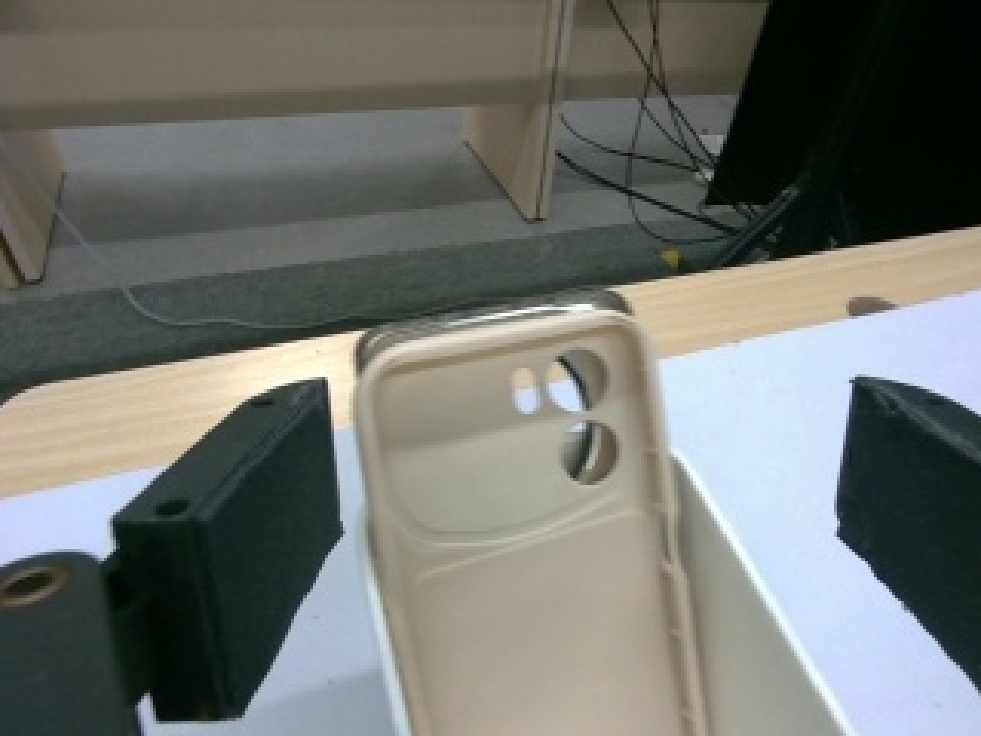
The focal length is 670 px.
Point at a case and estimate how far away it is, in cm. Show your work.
Position in the image: (528, 492)
Edge pixels: (369, 554), (672, 510)
Size in the image = sqrt((672 - 369)^2 + (554 - 510)^2) = 306 px
Actual size ≈ 8.4 cm
Distance from the camera = focal length * actual size / size in the image = 670 * 8.4 / 306 = 18.4 cm
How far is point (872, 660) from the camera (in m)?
0.263
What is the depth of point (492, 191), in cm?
189.8
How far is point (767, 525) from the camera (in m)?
0.307
